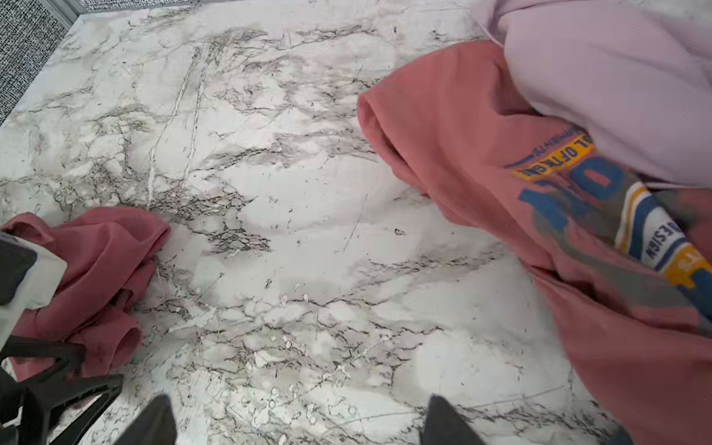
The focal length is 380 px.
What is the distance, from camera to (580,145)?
251mm

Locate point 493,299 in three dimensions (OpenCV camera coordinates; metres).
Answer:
(0.091, 0.048, 0.281)

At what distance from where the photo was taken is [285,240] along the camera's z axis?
0.335 meters

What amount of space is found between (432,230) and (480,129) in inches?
3.25

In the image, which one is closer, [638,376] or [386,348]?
[638,376]

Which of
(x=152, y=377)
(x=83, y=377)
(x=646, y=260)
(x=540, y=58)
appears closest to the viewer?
(x=646, y=260)

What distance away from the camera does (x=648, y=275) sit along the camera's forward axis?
18.3 cm

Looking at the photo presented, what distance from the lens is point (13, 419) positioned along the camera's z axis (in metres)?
0.209

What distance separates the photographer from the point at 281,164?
37.0 centimetres

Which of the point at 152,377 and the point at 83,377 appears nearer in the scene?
the point at 83,377

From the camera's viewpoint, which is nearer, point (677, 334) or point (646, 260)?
point (677, 334)

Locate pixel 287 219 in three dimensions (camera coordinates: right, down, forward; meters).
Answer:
(-0.064, -0.003, 0.342)

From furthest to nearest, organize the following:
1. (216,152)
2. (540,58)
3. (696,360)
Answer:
1. (216,152)
2. (540,58)
3. (696,360)

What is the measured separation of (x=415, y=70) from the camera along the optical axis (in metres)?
0.317

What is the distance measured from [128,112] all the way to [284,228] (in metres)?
0.300

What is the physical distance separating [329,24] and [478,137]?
0.268m

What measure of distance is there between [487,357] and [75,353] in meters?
0.288

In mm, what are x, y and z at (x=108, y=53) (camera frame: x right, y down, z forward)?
(-384, -247, 533)

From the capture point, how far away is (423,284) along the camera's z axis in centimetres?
29.5

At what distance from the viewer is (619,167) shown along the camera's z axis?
22.9 cm

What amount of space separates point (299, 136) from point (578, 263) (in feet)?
0.856

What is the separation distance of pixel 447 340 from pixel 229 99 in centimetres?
33.3

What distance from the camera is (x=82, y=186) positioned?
0.425m
